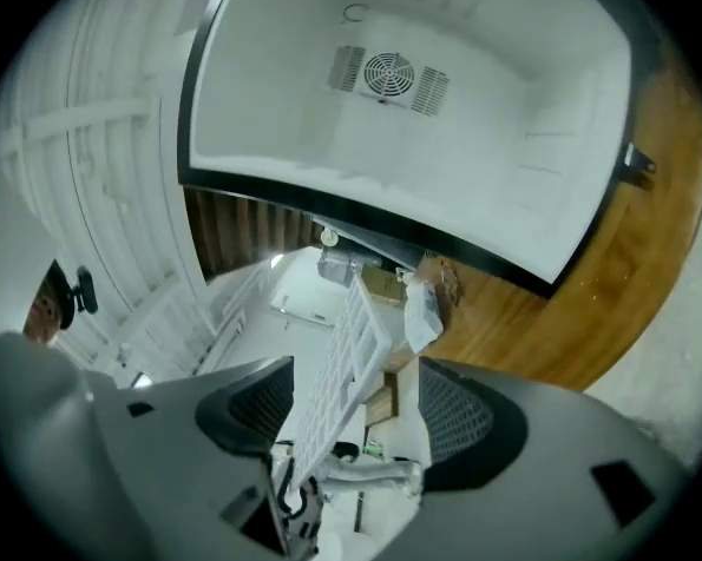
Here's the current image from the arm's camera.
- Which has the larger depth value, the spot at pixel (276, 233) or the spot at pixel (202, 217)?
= spot at pixel (276, 233)
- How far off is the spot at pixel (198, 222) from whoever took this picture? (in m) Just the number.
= 1.60
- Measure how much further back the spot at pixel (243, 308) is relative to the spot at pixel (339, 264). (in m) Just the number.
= 0.69
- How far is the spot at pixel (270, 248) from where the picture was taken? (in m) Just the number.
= 2.67
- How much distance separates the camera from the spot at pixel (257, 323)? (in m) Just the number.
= 3.19
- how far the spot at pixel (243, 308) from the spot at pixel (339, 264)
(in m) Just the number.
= 2.13
